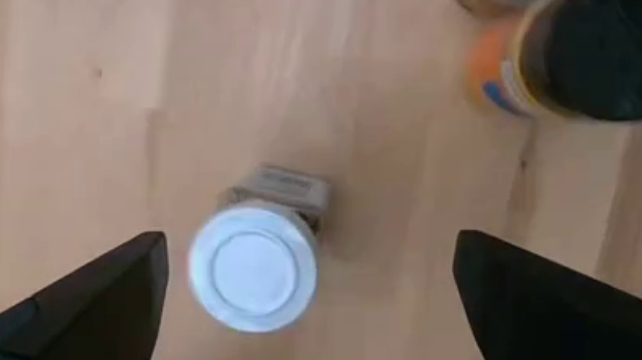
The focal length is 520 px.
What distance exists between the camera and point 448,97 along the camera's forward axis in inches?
10.63

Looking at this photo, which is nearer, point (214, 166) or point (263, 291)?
point (263, 291)

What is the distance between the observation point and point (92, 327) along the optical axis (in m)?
0.07

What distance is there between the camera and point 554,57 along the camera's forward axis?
16.0 centimetres

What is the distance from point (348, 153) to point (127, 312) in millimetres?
202

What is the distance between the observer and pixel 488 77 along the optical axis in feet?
0.72

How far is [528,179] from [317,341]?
0.457ft

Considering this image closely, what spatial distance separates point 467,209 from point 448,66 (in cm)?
7.3

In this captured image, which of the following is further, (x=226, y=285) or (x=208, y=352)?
(x=208, y=352)

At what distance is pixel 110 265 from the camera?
0.08m

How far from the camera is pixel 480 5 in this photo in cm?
24.3

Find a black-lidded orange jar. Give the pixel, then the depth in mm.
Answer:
(617, 37), 157 mm

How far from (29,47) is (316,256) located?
0.690 feet

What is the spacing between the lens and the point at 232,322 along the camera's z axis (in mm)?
178

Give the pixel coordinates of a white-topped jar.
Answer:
(251,267)

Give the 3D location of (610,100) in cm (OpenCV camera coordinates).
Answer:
(8.2, -2.3, 15.9)

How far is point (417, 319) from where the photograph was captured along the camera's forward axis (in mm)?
287

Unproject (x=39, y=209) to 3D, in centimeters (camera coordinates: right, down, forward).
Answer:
(-16.4, 1.8, 28.6)

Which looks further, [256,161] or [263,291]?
[256,161]
